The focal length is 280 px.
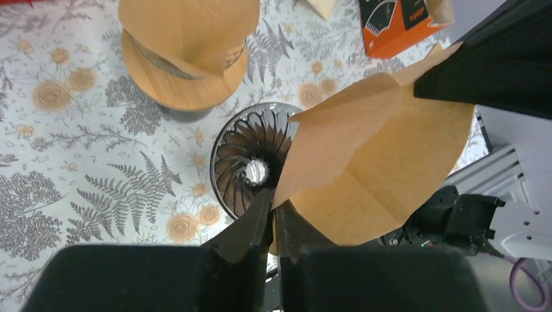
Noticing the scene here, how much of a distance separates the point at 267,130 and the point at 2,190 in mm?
327

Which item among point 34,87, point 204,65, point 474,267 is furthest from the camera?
point 474,267

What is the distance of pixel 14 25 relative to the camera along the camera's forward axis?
0.348 meters

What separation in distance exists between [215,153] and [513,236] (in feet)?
1.255

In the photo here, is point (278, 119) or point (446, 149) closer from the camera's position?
point (446, 149)

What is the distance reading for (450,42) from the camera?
620 mm

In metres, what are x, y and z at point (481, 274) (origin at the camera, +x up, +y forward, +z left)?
(-0.233, 0.558, -0.411)

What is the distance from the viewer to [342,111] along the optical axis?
6.29 inches

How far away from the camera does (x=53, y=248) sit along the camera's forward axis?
341mm

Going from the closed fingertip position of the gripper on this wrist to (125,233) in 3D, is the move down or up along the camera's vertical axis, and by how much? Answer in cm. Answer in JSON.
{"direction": "down", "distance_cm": 7.9}

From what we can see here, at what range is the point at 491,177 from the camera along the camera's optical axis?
60.0 centimetres

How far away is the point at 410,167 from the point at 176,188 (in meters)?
0.325

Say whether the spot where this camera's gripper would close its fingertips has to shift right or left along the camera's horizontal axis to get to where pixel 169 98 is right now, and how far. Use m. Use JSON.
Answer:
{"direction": "left", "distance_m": 0.100}

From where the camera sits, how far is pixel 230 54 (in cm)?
21.1

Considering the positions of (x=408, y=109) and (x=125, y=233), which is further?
(x=125, y=233)

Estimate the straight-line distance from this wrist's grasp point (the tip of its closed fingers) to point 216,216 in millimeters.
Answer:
280

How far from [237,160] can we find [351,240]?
0.159 meters

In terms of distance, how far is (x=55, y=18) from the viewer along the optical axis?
0.363m

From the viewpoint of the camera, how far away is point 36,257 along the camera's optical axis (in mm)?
335

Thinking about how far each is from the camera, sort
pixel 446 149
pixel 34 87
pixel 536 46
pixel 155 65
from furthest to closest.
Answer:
pixel 34 87, pixel 155 65, pixel 446 149, pixel 536 46

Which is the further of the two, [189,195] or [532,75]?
[189,195]

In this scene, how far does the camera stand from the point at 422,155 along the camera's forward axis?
0.149 metres

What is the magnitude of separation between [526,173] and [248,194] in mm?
688

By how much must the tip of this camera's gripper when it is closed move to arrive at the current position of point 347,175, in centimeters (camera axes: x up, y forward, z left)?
(0.9, 1.6, -4.3)

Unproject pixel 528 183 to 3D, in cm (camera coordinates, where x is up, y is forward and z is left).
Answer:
(-5.6, 63.2, -57.3)

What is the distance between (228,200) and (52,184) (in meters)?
0.247

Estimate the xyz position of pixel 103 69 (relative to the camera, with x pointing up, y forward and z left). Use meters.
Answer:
(0.121, 0.376, 0.236)
